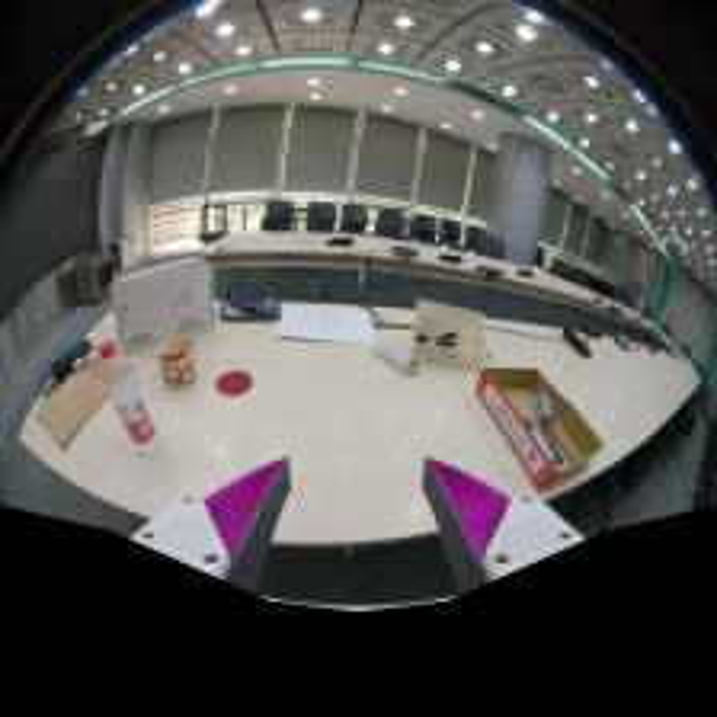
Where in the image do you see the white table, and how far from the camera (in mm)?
(337, 401), 603 mm

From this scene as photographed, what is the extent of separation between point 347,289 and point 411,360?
2.671 m

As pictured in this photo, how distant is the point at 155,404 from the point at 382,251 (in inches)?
76.80

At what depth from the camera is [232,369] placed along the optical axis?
2.109ft

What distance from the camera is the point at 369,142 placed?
4188mm

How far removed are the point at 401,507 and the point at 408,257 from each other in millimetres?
1847

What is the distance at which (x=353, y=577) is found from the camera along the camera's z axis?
37.87 inches

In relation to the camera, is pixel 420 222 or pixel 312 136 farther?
pixel 420 222

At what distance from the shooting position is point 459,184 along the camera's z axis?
507.7 centimetres

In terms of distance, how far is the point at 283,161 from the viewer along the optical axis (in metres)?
4.020

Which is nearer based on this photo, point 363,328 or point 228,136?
point 363,328

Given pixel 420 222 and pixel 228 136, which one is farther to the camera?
pixel 420 222

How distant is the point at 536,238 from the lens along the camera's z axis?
12.388ft

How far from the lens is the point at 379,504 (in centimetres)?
40.3

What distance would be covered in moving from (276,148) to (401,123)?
2515mm

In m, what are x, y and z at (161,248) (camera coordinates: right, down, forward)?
(-3.880, -2.126, 4.097)

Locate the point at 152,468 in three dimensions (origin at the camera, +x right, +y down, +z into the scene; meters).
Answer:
(-0.376, 0.203, 0.366)

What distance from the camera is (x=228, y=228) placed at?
4438 millimetres

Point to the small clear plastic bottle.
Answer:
(132, 414)
